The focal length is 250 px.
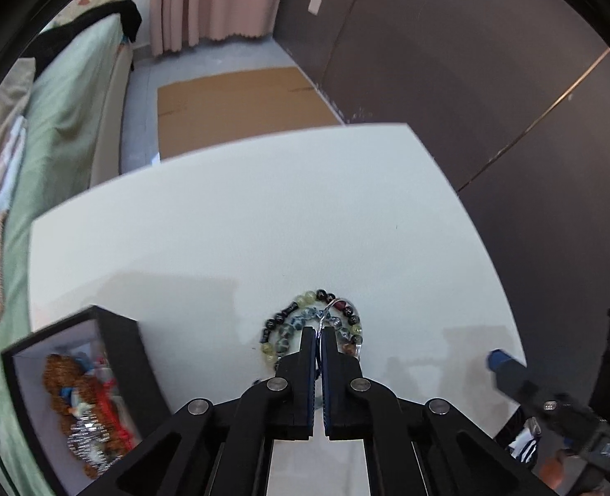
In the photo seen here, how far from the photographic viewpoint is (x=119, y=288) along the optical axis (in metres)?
0.146

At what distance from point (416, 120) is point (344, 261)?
645mm

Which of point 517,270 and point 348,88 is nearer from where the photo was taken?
point 517,270

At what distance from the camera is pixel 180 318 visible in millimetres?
150

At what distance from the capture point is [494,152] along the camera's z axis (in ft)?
1.441

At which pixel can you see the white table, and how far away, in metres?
(231, 237), 0.180 metres

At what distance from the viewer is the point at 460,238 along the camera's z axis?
226 millimetres

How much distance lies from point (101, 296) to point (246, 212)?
5.18 inches

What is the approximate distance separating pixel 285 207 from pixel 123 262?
5.27 inches

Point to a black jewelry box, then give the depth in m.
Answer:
(121, 353), 0.097 m

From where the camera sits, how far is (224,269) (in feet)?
0.557

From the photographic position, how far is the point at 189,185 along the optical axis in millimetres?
189

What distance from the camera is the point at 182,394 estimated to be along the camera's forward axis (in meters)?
0.131

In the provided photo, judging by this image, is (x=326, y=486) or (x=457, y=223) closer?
(x=326, y=486)

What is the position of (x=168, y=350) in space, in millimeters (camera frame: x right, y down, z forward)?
(-91, 65, 140)

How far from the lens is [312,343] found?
0.105m

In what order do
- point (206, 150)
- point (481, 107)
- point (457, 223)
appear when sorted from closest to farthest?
point (206, 150)
point (457, 223)
point (481, 107)

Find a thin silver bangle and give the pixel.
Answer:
[323,316]

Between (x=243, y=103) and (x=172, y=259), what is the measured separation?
93.1 centimetres

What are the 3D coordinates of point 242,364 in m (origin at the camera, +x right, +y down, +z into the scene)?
(-0.041, 0.074, 0.148)
